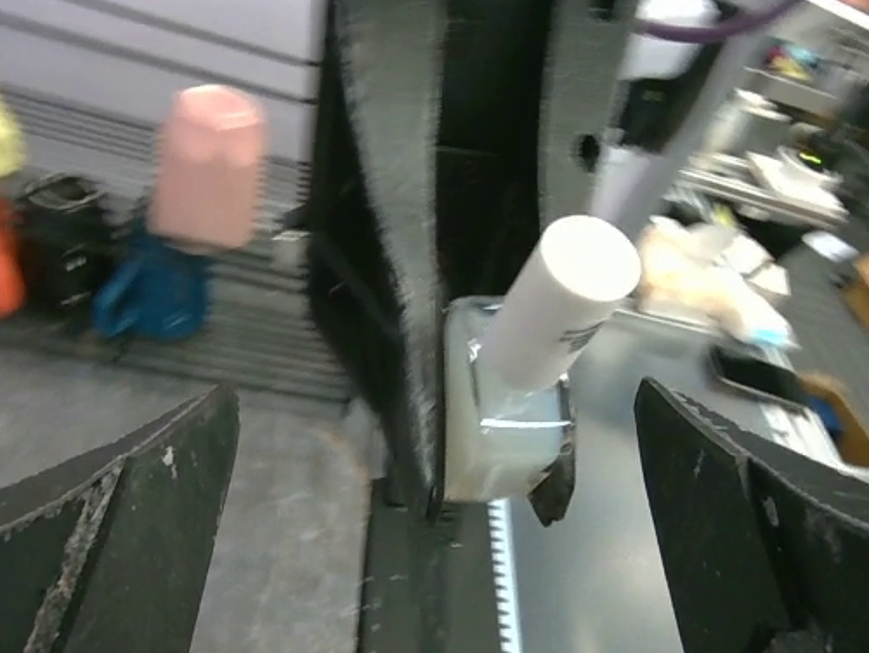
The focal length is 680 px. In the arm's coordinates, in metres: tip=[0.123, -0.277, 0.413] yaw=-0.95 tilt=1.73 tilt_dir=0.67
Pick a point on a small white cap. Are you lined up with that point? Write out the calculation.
Small white cap: pixel (580, 273)
Going straight down, the gripper lands at: (437, 396)
Error right in the image: about 0.008 m
Error up in the image: about -0.020 m, ignoring height (the point only appears above the landing spot because of the viewpoint)
Image right, in the arm's axes = (cos(yaw), sin(yaw)) = (cos(-0.95), sin(-0.95)) = (0.582, -0.813)
Image up, in the arm's axes = (-sin(yaw), cos(yaw)) = (0.813, 0.582)
Move = error right * image right + error up * image up = 0.008 * (0.582, -0.813) + (-0.020) * (0.813, 0.582) = (-0.012, -0.018) m
Target = tip + move = (0.123, -0.277) + (-0.012, -0.018) = (0.111, -0.295) m
Distance to move = sqrt((-0.012)^2 + (-0.018)^2) = 0.022 m
Lined up (within 0.02 m)? 0.022 >= 0.02, so no
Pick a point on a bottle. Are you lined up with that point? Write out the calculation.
Bottle: pixel (510, 351)
Going straight down, the gripper lands at: (437, 396)
Error right in the image: about 0.005 m
Error up in the image: about -0.015 m, ignoring height (the point only appears above the landing spot because of the viewpoint)
Image right, in the arm's axes = (cos(yaw), sin(yaw)) = (cos(-0.95), sin(-0.95)) = (0.582, -0.813)
Image up, in the arm's axes = (-sin(yaw), cos(yaw)) = (0.813, 0.582)
Move = error right * image right + error up * image up = 0.005 * (0.582, -0.813) + (-0.015) * (0.813, 0.582) = (-0.009, -0.013) m
Target = tip + move = (0.123, -0.277) + (-0.009, -0.013) = (0.114, -0.290) m
Distance to move = sqrt((-0.009)^2 + (-0.013)^2) = 0.016 m
Lined up (within 0.02 m)? 0.016 < 0.02, so yes
